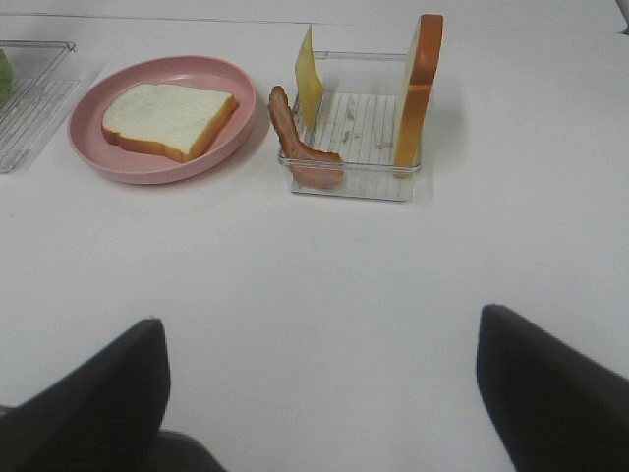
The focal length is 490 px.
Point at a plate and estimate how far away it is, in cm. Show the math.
Pixel: (114, 162)
Edge pixels: (71, 141), (255, 100)
Size in the image = sqrt((255 - 71)**2 + (141 - 100)**2) = 189 px
Actual size ~ 19.9 cm
Depth = focal length * actual size / size in the image = 490 * 19.9 / 189 = 51.6 cm
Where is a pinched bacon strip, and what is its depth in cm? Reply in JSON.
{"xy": [309, 176], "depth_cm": 46.8}
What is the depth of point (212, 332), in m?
0.395
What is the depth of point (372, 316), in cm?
39.7
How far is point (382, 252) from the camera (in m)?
0.438
